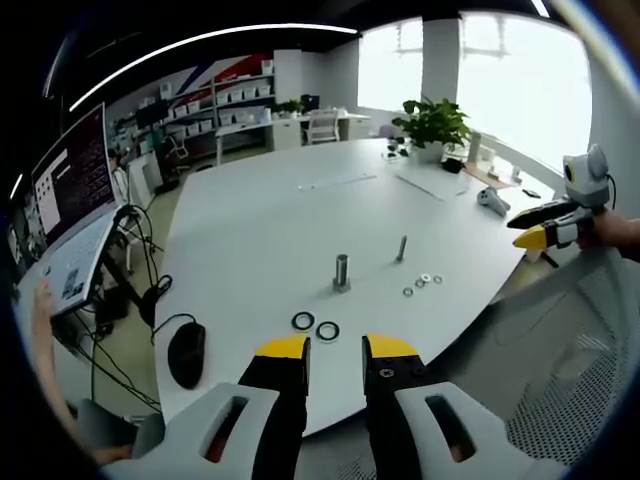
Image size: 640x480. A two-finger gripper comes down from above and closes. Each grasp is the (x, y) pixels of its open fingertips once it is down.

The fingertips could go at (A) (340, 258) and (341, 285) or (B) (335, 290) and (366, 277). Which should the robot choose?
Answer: A

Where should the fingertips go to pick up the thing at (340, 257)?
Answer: [[330, 279], [354, 264]]

